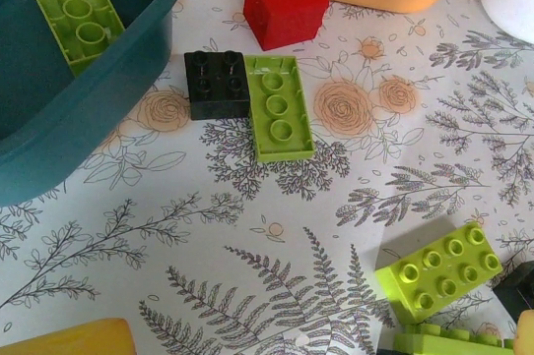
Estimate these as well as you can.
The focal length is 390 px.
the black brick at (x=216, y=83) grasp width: 0.030 m.
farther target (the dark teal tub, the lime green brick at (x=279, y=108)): The lime green brick.
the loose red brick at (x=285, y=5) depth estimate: 0.218 m.
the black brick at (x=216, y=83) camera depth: 0.204 m.
